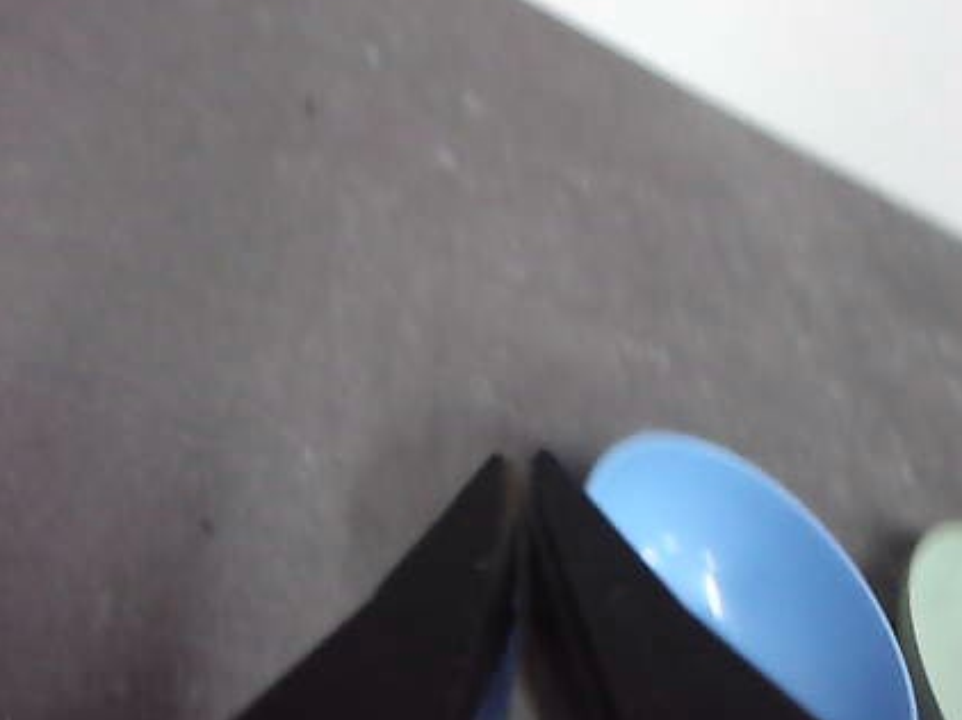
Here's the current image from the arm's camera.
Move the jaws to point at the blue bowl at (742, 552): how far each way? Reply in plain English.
Approximately 8.2 cm to the right and 17.9 cm down.
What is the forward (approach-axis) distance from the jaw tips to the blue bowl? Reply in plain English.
Estimated 22.1 cm.
